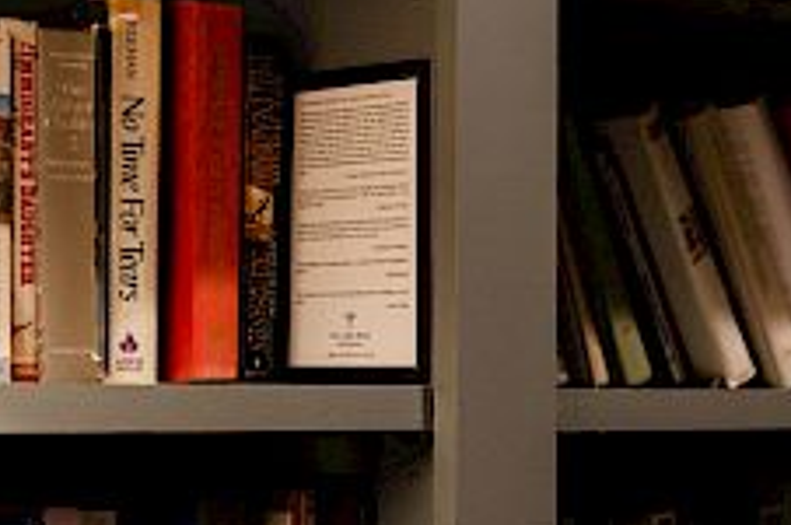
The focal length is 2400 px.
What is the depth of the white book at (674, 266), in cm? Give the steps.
Edge pixels: (632, 116), (730, 388)
Actual size ~ 22.5 cm
Size in pixels = sqrt((730 - 632)**2 + (388 - 116)**2) = 289 px
Distance from the camera = focal length * actual size / size in pixels = 2400 * 22.5 / 289 = 186.9 cm
